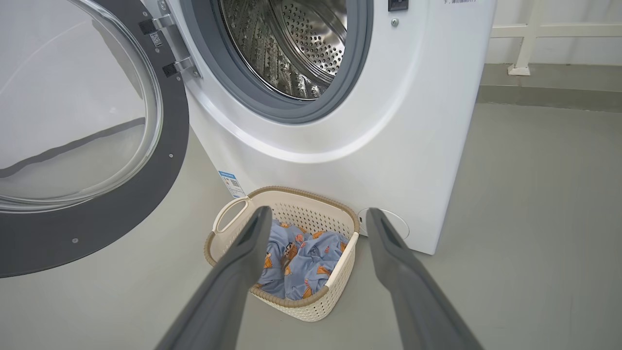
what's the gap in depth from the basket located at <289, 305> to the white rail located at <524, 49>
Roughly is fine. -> Around 46 cm
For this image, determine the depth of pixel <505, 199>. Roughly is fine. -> Around 56 cm
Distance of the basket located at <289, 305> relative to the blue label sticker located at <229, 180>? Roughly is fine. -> Around 42 cm
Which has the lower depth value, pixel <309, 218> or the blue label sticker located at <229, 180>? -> Pixel <309, 218>
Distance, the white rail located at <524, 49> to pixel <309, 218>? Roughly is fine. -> Around 96 cm
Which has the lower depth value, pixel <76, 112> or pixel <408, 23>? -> Pixel <408, 23>
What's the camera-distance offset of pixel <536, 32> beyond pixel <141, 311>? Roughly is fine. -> Around 24 cm
